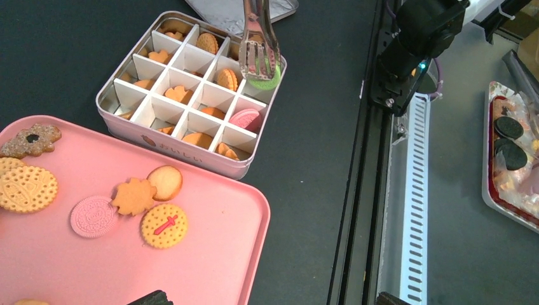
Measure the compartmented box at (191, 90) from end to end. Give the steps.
Real size ≈ 18.1 cm
Edge pixels: (120, 65), (266, 117)
Apparent size = sqrt((266 - 120)^2 + (117 - 65)^2) = 155 px
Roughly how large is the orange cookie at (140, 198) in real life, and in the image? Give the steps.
Real size ≈ 3.9 cm
Edge pixels: (117, 192), (153, 202)
Apparent size = sqrt((153 - 117)^2 + (202 - 192)^2) = 37 px
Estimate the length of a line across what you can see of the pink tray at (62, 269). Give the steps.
Real size ≈ 23.6 cm
Edge pixels: (43, 210), (269, 210)
Apparent size = 269 - 43 = 226 px
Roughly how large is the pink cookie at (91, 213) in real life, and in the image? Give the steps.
Real size ≈ 4.4 cm
Edge pixels: (83, 199), (103, 234)
Apparent size = sqrt((103 - 83)^2 + (234 - 199)^2) = 40 px
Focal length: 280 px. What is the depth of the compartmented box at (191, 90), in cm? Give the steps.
Depth = focal length * real size / apparent size = 280 * 18.1 / 155 = 32.7 cm
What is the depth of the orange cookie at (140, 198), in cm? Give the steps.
Depth = focal length * real size / apparent size = 280 * 3.9 / 37 = 29.5 cm
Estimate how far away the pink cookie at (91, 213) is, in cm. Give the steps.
Depth = focal length * real size / apparent size = 280 * 4.4 / 40 = 30.8 cm
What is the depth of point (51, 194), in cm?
27.8
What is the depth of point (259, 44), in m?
0.307
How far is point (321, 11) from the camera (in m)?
0.543
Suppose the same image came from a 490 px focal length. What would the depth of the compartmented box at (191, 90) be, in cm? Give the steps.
Depth = focal length * real size / apparent size = 490 * 18.1 / 155 = 57.2 cm
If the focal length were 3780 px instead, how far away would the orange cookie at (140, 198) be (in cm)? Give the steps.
Depth = focal length * real size / apparent size = 3780 * 3.9 / 37 = 398.4 cm
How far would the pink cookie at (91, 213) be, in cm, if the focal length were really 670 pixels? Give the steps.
Depth = focal length * real size / apparent size = 670 * 4.4 / 40 = 73.7 cm
